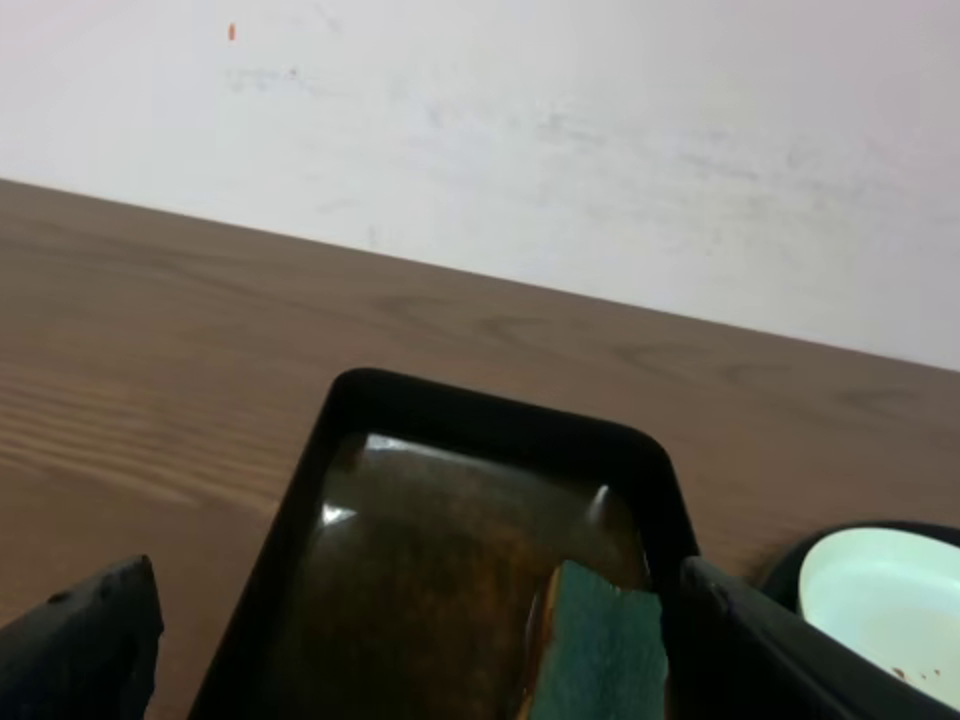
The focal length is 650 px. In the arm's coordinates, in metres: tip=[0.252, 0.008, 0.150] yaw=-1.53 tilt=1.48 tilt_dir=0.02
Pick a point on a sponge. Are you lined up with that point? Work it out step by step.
Sponge: at (599, 639)
Where the gripper would land if lowered vertically: below the picture
Gap right in the picture ≈ 0.100 m
Gap up in the picture ≈ 0.096 m
Picture right, in the arm's axes = (cos(yaw), sin(yaw)) = (cos(-1.53), sin(-1.53)) = (0.041, -0.999)
Picture up, in the arm's axes = (-sin(yaw), cos(yaw)) = (0.999, 0.041)
Move = gap right × picture right + gap up × picture up = 0.100 × (0.041, -0.999) + 0.096 × (0.999, 0.041) = (0.100, -0.096) m
Goal = tip + move = (0.252, 0.008) + (0.100, -0.096) = (0.352, -0.088) m
Distance to move = √(0.100² + (-0.096)²) = 0.139 m
Lined up (within 0.02 m)? 0.139 ≥ 0.02, so no
